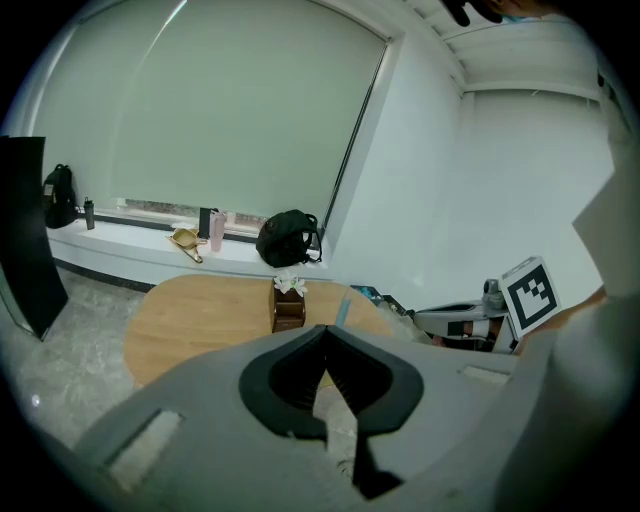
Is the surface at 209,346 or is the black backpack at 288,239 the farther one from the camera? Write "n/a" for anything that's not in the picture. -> The black backpack at 288,239.
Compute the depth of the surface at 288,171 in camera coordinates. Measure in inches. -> Roughly 37 inches from the viewpoint.
